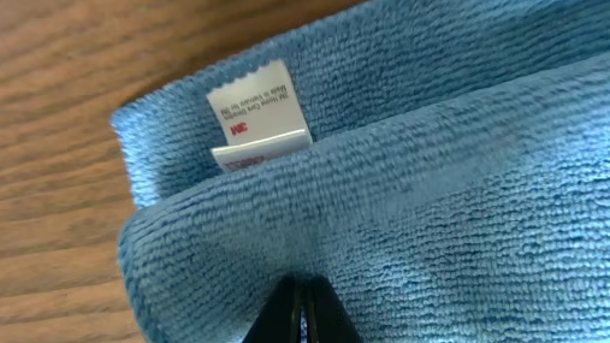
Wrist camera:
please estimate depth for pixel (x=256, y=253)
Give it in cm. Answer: 8 cm.
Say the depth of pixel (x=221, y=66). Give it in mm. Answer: 93 mm.
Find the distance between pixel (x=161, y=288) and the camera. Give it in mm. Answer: 82 mm.
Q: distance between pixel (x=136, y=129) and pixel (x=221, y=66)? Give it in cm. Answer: 3 cm.
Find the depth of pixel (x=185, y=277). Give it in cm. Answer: 8 cm.
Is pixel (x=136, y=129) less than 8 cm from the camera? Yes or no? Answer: No.
